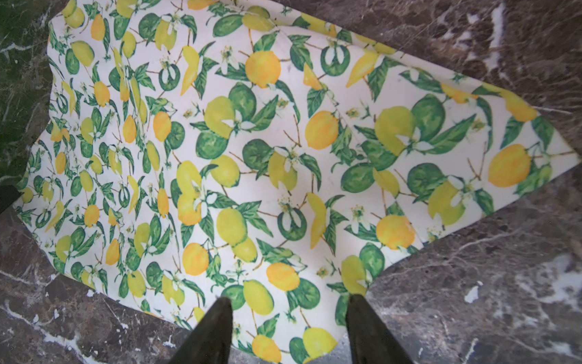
Order pixel [82, 325] and pixel [179, 66] by distance to the camera: which is closest?
a) pixel [179, 66]
b) pixel [82, 325]
Answer: a
checking depth order, pixel [162, 230] or pixel [256, 234] nearer the camera?
a) pixel [256, 234]
b) pixel [162, 230]
Answer: a
Pixel [279, 103] from pixel [82, 325], distance?
a) 14.5 cm
b) 6.7 cm
c) 31.2 cm
Answer: c
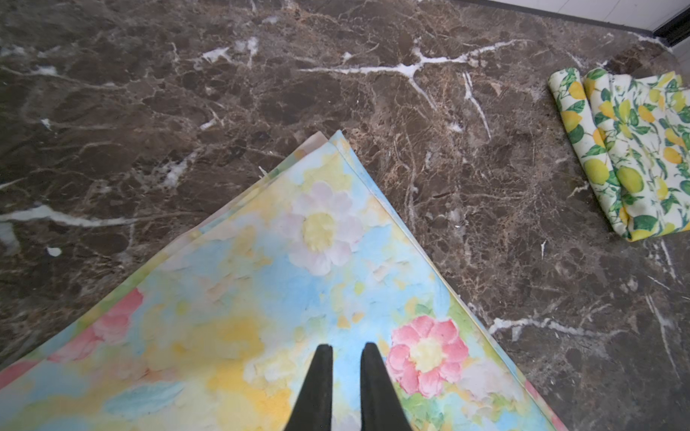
Order pixel [230, 342] and pixel [544, 296] by distance to the camera: which is closest?
a) pixel [230, 342]
b) pixel [544, 296]
Answer: a
checking depth order, pixel [534, 402] or pixel [557, 60] nearer the camera?
a) pixel [534, 402]
b) pixel [557, 60]
Answer: a
Pixel [544, 296] from pixel [406, 272], distance?
a) 12.9 cm
b) 6.0 cm
Answer: a
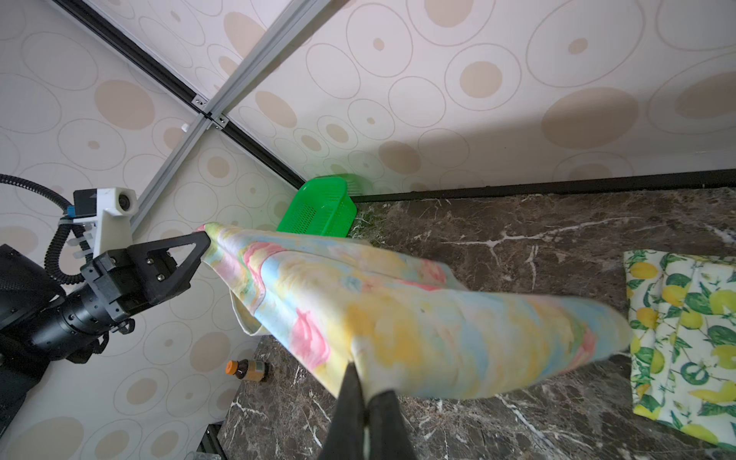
Order pixel [224, 208] and pixel [304, 27] by distance to the camera: which is closest?
a) pixel [224, 208]
b) pixel [304, 27]
Answer: b
checking depth order, pixel [226, 408] or pixel [107, 78] nearer the camera?
a) pixel [107, 78]
b) pixel [226, 408]
Answer: a
Pixel [226, 408] from pixel [224, 208], distance?
a) 116.8 cm
b) 56.6 cm
Answer: b
